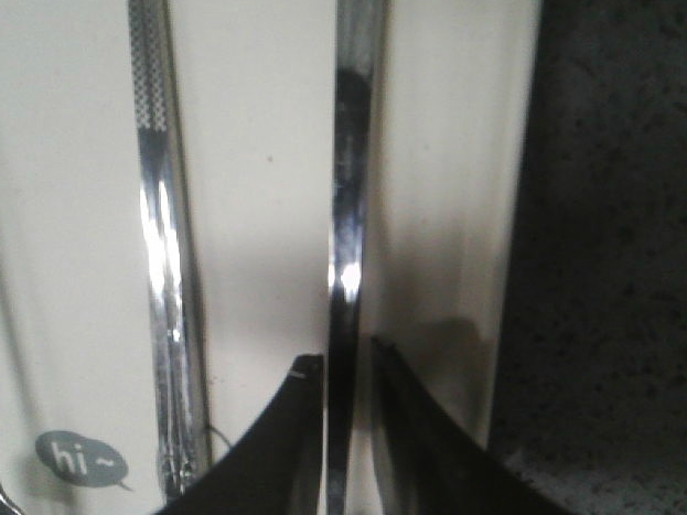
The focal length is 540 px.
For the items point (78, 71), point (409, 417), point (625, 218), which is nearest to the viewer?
point (409, 417)

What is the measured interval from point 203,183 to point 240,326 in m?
0.037

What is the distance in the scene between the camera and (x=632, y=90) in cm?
10.1

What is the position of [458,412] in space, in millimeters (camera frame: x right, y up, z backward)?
(26, -35, -123)

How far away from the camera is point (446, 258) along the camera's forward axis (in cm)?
11.4

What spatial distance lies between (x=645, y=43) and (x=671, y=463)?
8.6cm

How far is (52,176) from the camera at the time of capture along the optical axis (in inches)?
5.51

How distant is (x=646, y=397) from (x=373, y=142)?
78 mm

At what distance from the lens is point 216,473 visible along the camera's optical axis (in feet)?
0.237

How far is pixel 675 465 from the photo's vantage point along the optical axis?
0.118 meters

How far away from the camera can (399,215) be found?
11.5cm

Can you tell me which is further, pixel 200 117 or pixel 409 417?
pixel 200 117

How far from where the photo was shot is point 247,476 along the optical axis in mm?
71

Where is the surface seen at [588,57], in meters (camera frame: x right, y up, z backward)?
(0.046, 0.037, -0.101)

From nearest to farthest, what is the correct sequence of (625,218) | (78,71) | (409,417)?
(409,417) → (625,218) → (78,71)

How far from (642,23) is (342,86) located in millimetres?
55

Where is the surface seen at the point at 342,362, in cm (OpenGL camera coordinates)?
(0.0, -2.4, -12.3)

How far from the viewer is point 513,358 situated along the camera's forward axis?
120 mm

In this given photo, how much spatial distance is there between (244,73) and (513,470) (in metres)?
0.108

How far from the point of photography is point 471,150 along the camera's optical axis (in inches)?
4.18

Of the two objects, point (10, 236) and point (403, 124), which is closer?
point (403, 124)

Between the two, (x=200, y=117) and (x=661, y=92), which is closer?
(x=661, y=92)

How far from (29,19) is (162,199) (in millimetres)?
54
